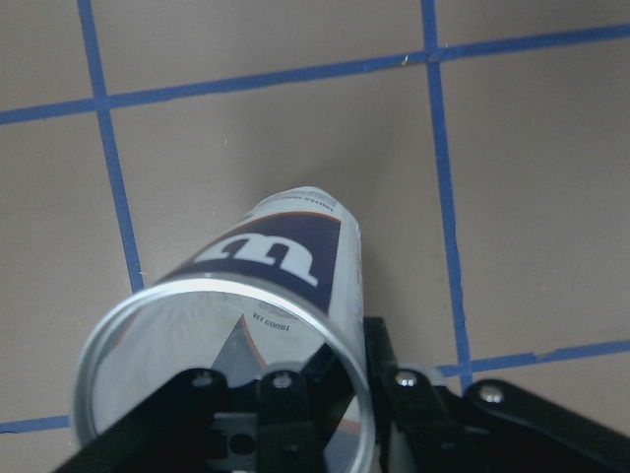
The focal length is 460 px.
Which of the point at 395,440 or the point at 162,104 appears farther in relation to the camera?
the point at 162,104

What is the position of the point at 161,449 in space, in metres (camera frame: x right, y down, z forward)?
(-0.031, 0.042, 0.089)

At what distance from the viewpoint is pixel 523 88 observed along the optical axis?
33.5 cm

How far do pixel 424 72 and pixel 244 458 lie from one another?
0.30 metres

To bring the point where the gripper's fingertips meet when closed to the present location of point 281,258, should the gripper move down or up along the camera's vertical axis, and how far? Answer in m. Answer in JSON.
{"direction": "up", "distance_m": 0.030}

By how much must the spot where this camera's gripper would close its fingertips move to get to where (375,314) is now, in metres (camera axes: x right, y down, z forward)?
(0.029, 0.023, 0.195)

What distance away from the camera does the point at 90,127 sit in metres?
0.34

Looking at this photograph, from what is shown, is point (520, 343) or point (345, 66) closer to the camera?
point (345, 66)

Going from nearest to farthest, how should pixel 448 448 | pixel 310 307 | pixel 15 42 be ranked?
pixel 448 448 < pixel 310 307 < pixel 15 42

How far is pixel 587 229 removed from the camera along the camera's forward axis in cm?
34.6

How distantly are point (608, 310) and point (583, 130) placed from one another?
0.14 metres

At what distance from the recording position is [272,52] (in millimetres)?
332

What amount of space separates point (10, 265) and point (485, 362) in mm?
373

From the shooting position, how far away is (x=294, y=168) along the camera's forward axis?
341mm

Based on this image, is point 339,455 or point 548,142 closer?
point 339,455

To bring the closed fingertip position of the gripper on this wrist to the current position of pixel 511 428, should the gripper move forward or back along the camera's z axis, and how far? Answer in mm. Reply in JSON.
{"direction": "back", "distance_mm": 63}

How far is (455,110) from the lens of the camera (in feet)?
1.10

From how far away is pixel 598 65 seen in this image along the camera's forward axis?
1.093ft

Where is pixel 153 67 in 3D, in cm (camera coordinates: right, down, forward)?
(-12.3, -12.1, 33.4)

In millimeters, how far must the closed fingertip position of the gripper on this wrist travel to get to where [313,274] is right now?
29

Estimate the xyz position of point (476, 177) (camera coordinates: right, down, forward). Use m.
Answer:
(0.114, -0.042, 0.342)

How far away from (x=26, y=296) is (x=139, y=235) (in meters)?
0.10

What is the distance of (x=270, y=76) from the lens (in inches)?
13.16

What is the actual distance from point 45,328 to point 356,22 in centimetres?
32.9

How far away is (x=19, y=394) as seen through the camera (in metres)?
0.36

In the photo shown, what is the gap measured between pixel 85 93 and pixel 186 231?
12.4 centimetres

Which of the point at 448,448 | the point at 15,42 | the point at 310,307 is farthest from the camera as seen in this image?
the point at 15,42
